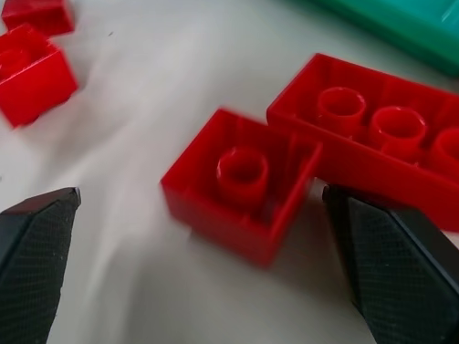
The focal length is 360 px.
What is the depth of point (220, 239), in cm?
10.0
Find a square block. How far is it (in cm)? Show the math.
Location: (46, 10)
Edge pixels: (4, 22), (71, 9)
Span in pixels = √((71 − 4)² + (22 − 9)²) = 68 px
Actual span ≈ 3.2 cm
Distance = focal length × actual span / span in pixels = 360 × 3.2 / 68 = 16.9 cm
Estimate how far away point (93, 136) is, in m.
0.145
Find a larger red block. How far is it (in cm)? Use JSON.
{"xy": [412, 149], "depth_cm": 9.5}
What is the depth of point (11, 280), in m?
0.062
